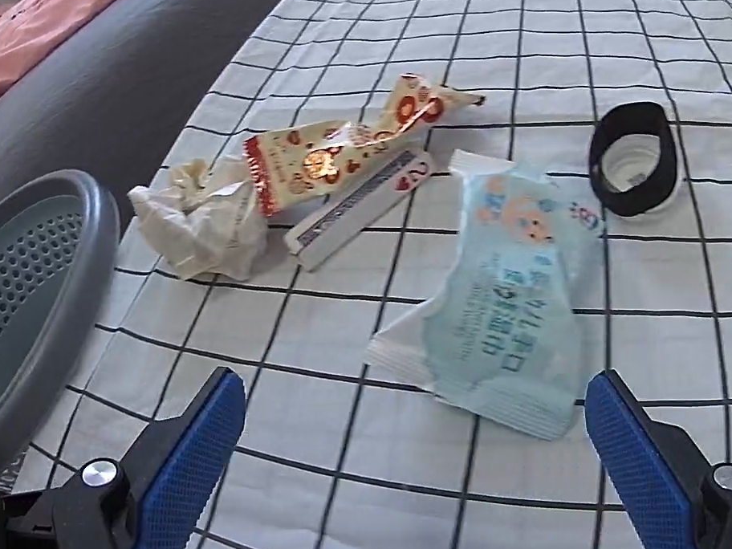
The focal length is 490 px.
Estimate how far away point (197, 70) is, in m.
0.646
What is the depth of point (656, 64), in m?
0.283
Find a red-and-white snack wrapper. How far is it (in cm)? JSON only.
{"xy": [297, 164], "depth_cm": 23.7}
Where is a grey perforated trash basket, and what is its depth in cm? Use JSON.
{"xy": [21, 290], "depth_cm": 36.4}
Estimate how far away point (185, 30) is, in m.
0.613
